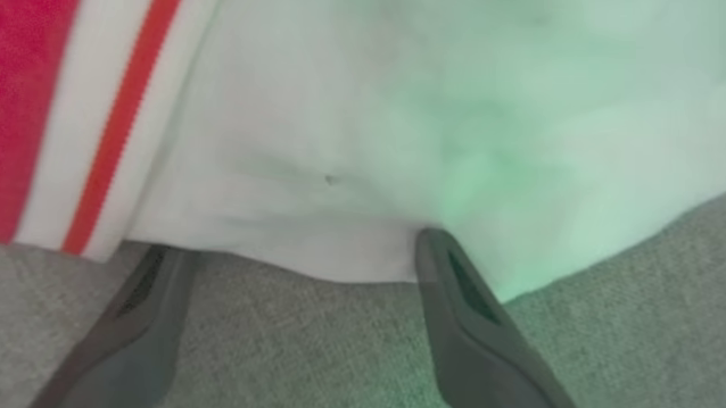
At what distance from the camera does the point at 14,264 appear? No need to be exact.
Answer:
10 cm
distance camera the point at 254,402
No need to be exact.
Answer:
12 cm
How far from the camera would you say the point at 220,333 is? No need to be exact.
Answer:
11 cm
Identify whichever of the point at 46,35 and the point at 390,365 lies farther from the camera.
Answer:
The point at 390,365
